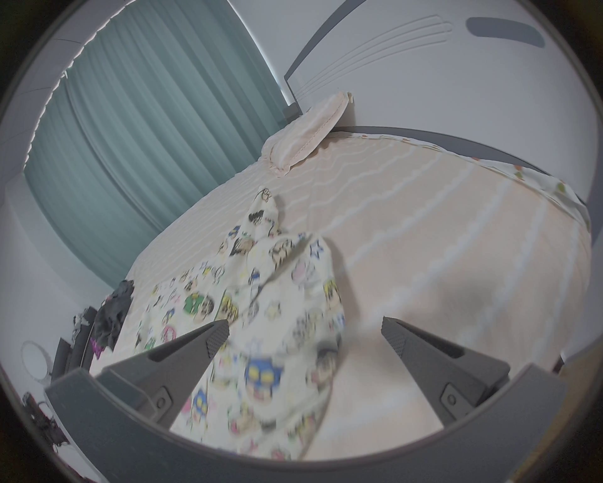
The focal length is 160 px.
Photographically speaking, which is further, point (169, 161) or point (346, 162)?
point (169, 161)

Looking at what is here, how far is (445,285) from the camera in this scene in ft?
0.424

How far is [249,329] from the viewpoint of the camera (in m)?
0.189

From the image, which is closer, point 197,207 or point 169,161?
point 197,207

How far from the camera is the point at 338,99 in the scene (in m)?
0.490

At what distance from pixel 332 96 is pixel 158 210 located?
69.75 inches

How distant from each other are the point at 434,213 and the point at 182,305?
19.24 inches

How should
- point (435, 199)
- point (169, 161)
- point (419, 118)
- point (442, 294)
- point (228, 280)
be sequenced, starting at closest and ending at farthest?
1. point (442, 294)
2. point (435, 199)
3. point (228, 280)
4. point (419, 118)
5. point (169, 161)

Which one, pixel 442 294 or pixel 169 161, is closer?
pixel 442 294

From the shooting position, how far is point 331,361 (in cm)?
11.6

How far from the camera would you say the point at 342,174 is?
0.363 meters

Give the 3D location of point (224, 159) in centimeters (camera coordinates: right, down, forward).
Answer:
(-68.3, -73.8, 127.9)

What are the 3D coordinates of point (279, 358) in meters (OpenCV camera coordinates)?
(-0.018, 0.097, 0.119)

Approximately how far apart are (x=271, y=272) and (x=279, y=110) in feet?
5.274

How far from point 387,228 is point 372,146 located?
0.357 m

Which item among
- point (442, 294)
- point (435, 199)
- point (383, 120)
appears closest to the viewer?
point (442, 294)

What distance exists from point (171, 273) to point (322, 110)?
31.42 inches

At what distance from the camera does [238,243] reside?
0.319 metres

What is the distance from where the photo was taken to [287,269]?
22.7cm

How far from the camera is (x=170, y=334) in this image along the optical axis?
0.776 feet

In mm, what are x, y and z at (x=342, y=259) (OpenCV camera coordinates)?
(55, 24, 210)

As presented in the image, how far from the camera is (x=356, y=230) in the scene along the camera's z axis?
233 millimetres

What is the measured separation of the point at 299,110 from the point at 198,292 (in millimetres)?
1280
